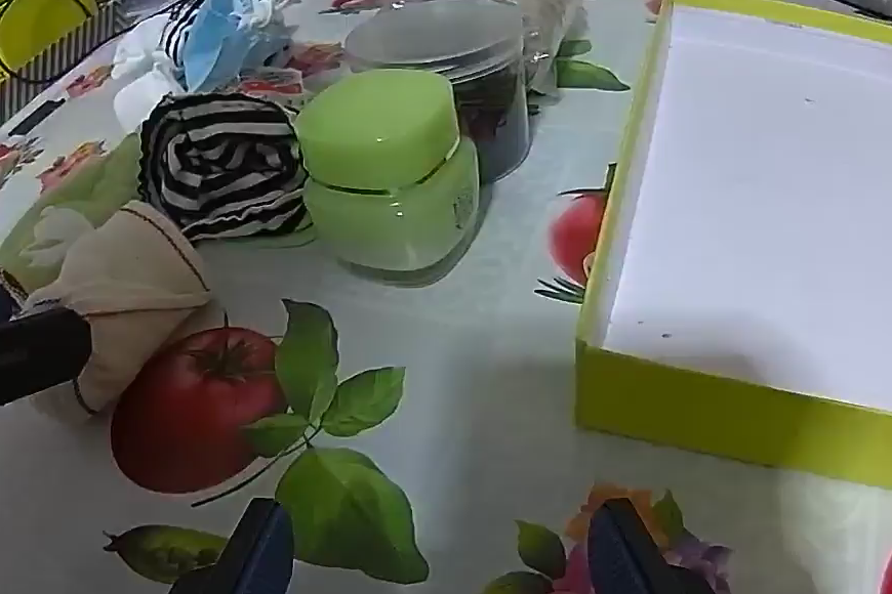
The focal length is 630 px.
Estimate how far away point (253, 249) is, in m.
0.245
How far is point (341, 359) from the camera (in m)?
0.199
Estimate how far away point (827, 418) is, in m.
0.130
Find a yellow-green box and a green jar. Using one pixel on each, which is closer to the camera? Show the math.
Yellow-green box: at (748, 93), depth ≈ 26.5 cm
Green jar: at (390, 195), depth ≈ 18.6 cm
Comparison: 18.6 < 26.5
Closer to the camera: green jar
